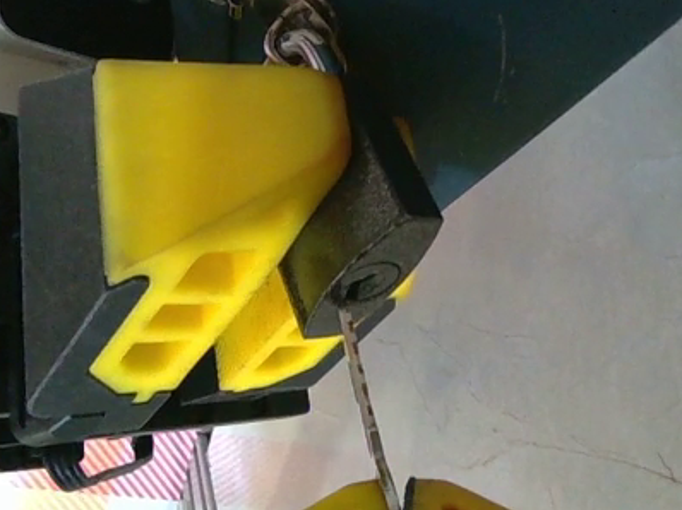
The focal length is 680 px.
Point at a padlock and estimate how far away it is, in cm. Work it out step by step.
Pixel: (362, 247)
Opposite edges: (320, 203), (430, 243)
Apparent size = √((430 - 320)² + (243 - 203)²) = 117 px
Actual size ≈ 1.7 cm
Distance = focal length × actual size / apparent size = 680 × 1.7 / 117 = 9.9 cm
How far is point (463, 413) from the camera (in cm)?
24.5
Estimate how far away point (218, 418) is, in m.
0.153
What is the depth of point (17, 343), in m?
0.125
